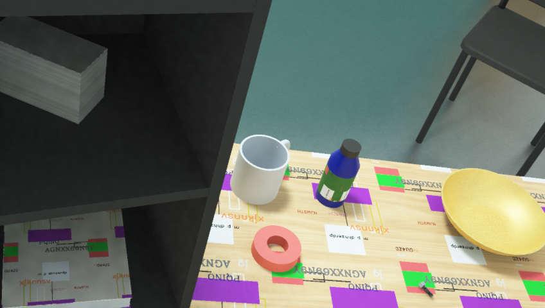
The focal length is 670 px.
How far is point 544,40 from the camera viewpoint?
242.2cm

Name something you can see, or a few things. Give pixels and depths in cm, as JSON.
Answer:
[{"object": "mug", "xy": [254, 178], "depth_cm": 99.8}, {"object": "block", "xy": [51, 67], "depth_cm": 68.4}, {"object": "bowl", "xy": [493, 212], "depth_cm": 114.8}]

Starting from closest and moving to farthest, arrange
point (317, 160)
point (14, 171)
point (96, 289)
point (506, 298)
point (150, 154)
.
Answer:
point (14, 171) → point (150, 154) → point (96, 289) → point (506, 298) → point (317, 160)

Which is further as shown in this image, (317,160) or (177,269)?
(317,160)

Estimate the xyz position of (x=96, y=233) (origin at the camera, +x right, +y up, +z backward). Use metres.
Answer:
(-0.232, -0.105, -0.880)

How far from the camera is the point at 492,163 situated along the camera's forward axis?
8.485 feet

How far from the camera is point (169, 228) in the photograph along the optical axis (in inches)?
33.62

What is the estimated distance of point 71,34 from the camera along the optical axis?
2.360ft

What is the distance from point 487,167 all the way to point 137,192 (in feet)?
6.955

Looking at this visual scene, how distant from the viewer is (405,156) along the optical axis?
249.4 centimetres

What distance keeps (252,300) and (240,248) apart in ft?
0.290

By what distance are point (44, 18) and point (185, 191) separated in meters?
0.296

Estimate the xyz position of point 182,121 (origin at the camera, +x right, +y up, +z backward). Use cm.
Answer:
(-10.3, 3.7, -76.1)

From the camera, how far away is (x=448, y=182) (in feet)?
3.704

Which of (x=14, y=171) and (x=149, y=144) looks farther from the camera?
(x=149, y=144)

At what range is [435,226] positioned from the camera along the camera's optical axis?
1.096 meters

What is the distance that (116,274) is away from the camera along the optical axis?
84.2 centimetres

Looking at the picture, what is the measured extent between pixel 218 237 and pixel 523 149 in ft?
6.732
